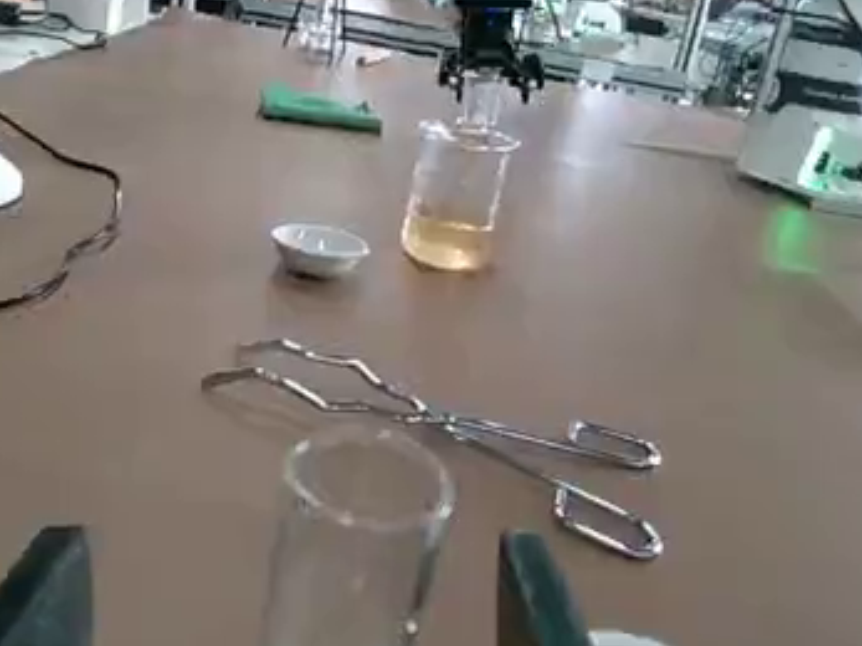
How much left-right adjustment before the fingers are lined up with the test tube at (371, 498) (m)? 0.011 m to the right
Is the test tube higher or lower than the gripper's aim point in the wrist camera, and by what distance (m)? 0.030 m up
